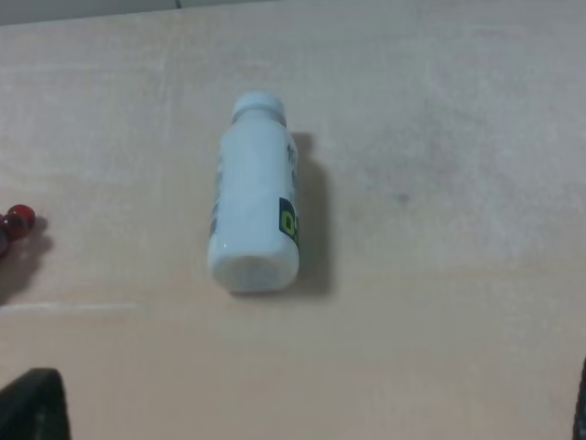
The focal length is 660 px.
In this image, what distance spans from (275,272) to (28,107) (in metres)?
0.308

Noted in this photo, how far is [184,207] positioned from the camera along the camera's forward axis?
50.0 cm

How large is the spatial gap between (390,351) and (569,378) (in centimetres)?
10.3

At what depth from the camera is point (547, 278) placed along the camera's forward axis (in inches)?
17.12

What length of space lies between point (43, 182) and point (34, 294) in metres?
0.111

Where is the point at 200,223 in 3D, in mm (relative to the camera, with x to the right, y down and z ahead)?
(-68, 3, 488)

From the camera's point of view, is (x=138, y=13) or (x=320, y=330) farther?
(x=138, y=13)

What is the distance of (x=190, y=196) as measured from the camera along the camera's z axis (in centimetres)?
50.7

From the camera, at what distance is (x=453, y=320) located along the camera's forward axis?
419 millimetres

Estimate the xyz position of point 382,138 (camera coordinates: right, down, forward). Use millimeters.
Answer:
(72, -65, 535)

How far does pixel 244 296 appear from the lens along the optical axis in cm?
44.2

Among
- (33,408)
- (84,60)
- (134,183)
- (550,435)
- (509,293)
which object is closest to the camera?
(33,408)

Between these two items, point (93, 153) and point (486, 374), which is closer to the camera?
point (486, 374)

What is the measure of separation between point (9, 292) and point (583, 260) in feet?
1.267

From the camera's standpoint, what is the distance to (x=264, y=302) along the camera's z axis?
0.438 meters

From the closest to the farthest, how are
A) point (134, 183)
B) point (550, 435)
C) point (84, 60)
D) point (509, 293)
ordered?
1. point (550, 435)
2. point (509, 293)
3. point (134, 183)
4. point (84, 60)

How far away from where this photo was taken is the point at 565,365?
393mm

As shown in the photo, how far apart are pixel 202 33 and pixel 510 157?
1.054 feet

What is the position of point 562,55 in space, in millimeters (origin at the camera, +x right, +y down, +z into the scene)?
(238, -146, 592)

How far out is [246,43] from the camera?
2.089 feet

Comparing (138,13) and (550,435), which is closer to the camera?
(550,435)

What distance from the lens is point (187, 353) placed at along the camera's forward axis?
0.416 m

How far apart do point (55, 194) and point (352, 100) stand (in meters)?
0.255
